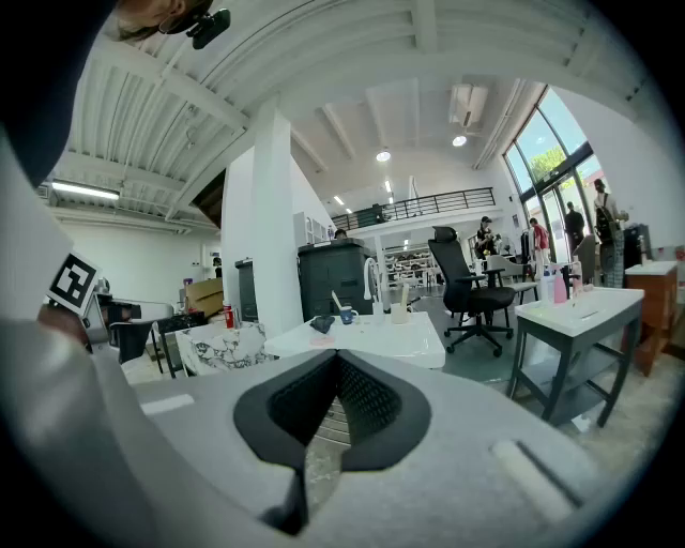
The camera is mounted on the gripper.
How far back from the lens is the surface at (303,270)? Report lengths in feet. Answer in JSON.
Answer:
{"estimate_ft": 4.1}
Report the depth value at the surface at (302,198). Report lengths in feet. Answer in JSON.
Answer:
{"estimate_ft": 9.0}
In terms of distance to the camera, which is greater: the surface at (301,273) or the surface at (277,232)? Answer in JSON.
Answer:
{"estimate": "surface at (301,273)"}
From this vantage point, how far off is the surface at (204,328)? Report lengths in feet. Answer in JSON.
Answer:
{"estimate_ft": 3.0}
